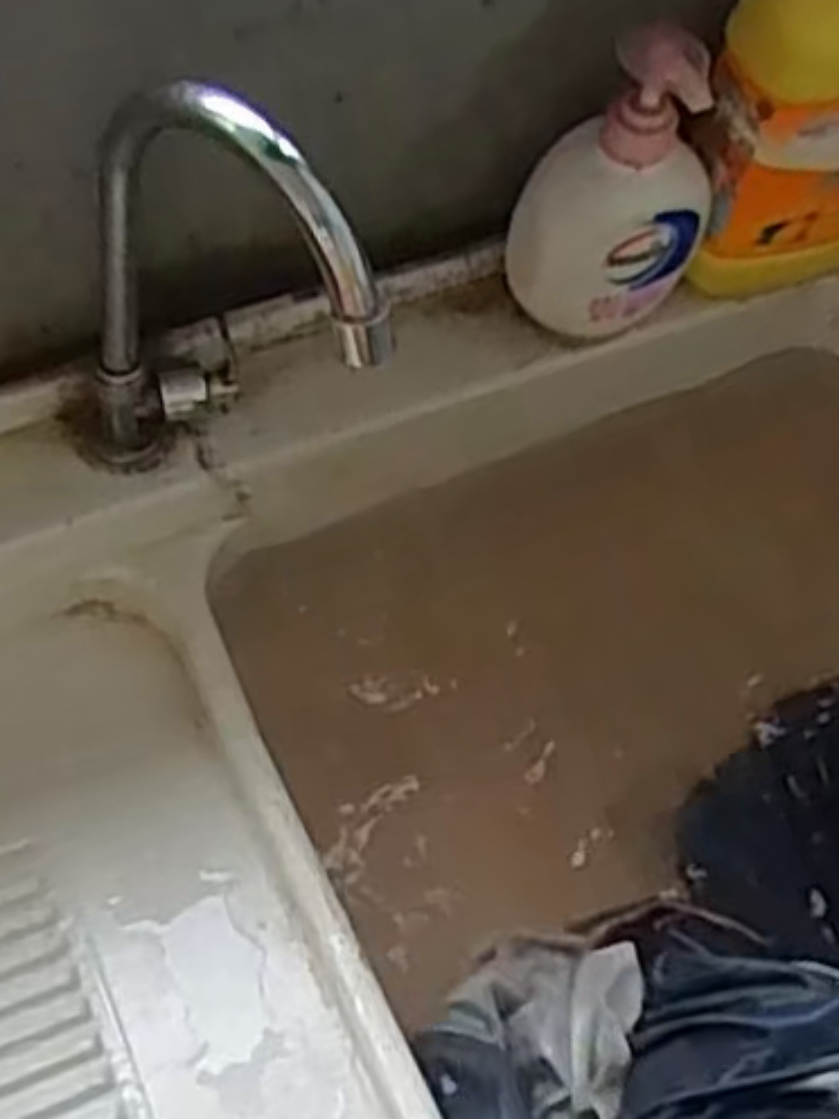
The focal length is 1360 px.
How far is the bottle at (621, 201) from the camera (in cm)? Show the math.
Opposite edges: (709, 54), (532, 320)
True size ≈ 16.3 cm
Size in pixels = √((709 − 532)² + (320 − 54)²) = 320 px
Depth = focal length × true size / size in pixels = 1360 × 16.3 / 320 = 69.3 cm
